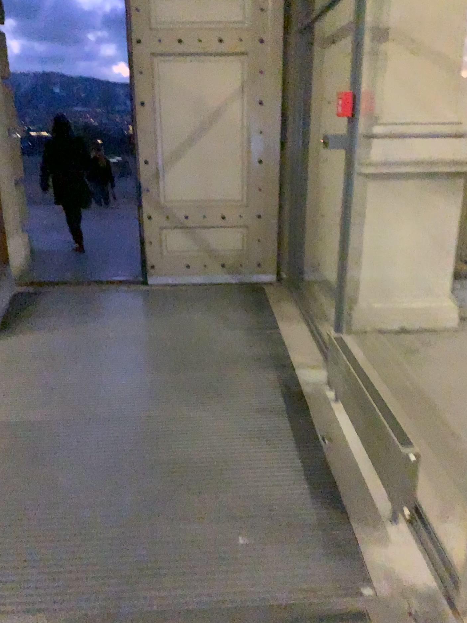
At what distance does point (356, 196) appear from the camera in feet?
12.9

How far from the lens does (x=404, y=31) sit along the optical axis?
3.67 m

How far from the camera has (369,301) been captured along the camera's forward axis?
166 inches

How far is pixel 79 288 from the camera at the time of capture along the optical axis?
4957 millimetres

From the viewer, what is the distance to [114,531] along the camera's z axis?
212cm

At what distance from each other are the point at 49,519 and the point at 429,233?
3.28 metres

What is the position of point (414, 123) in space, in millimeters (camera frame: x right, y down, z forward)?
(1310, -1359, 3829)

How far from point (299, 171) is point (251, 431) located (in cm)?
290

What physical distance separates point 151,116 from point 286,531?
4023 millimetres

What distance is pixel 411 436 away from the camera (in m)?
2.70

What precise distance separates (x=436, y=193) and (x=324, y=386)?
1814 millimetres

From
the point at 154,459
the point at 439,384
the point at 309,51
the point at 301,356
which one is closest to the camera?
the point at 154,459

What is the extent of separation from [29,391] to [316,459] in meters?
1.75

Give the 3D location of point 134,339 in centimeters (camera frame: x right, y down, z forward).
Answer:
(-73, 20, 391)

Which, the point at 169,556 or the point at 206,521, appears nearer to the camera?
the point at 169,556

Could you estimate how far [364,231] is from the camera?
4.05 meters

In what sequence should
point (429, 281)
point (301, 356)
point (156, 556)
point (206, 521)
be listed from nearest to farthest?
point (156, 556) < point (206, 521) < point (301, 356) < point (429, 281)

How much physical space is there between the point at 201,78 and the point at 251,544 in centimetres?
417

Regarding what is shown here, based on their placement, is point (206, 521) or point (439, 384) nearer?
point (206, 521)

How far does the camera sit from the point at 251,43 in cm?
481

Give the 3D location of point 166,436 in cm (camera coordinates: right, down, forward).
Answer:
(-34, 64, 275)

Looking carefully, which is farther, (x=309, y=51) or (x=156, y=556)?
(x=309, y=51)

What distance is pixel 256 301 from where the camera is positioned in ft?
15.2
